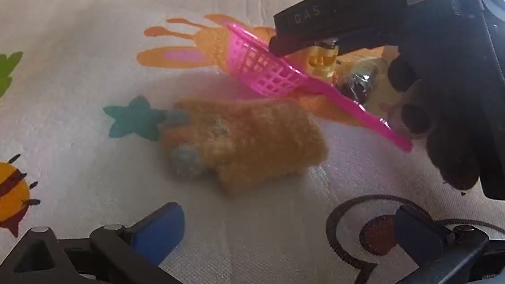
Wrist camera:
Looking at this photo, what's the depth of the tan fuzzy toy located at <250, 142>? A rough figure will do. Its depth is about 19cm.
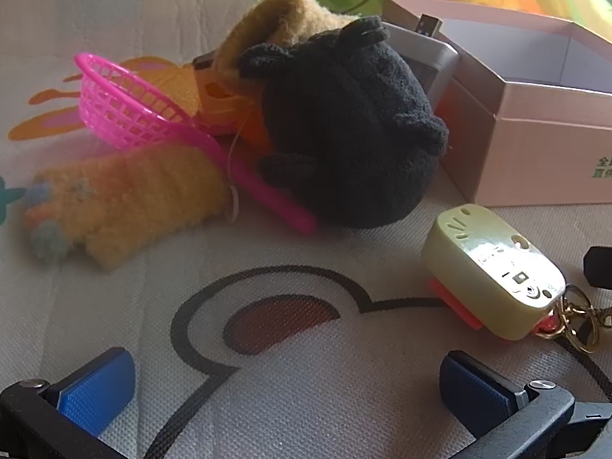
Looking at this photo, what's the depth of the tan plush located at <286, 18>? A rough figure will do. Its depth is about 19cm.
